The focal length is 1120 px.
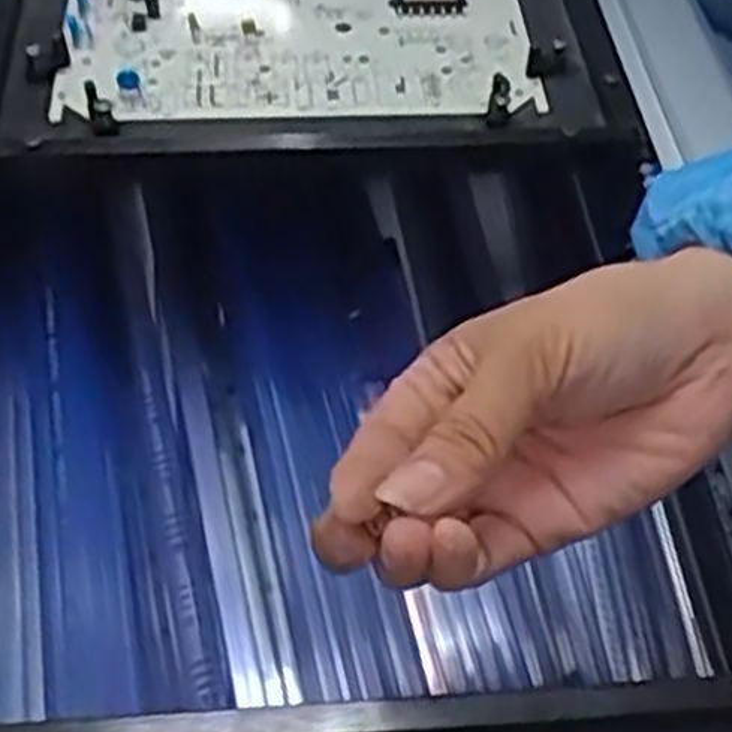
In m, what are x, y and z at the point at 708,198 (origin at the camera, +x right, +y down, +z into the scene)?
(0.103, -0.051, 0.335)

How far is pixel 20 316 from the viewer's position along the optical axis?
1.701ft

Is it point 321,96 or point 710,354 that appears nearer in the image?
point 710,354

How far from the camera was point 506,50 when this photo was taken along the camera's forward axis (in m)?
0.517

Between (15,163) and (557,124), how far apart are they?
220 mm

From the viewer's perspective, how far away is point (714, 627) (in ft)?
1.381

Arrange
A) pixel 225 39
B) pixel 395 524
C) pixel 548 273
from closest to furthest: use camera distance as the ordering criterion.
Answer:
pixel 395 524, pixel 225 39, pixel 548 273

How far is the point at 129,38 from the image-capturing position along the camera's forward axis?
0.513 meters

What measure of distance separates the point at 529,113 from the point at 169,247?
0.169 m

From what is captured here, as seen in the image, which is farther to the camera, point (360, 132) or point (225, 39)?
point (225, 39)

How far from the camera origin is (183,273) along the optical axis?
519 millimetres

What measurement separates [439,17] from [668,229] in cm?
22.7

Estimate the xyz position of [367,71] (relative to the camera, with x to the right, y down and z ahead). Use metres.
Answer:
(0.001, -0.133, 0.507)

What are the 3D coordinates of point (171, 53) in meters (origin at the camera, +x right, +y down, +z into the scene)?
(-0.087, -0.140, 0.509)

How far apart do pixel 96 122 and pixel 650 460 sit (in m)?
0.278

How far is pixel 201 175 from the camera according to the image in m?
0.467

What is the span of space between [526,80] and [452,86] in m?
0.034

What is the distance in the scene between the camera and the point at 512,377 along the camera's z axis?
29.4cm

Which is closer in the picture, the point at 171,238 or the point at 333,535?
the point at 333,535

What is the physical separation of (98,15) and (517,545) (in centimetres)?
34.2

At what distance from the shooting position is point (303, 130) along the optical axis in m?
0.471

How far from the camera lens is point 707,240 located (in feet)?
1.093

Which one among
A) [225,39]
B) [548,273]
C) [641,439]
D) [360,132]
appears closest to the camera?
[641,439]
